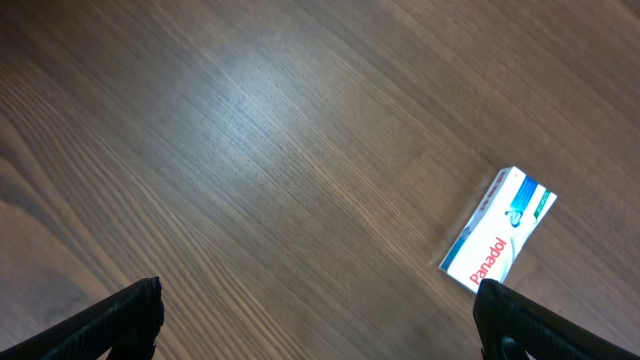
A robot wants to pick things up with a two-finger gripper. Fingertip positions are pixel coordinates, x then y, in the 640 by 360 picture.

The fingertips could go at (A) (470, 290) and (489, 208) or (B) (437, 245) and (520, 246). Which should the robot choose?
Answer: B

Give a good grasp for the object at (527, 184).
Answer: [[463, 193], [517, 265]]

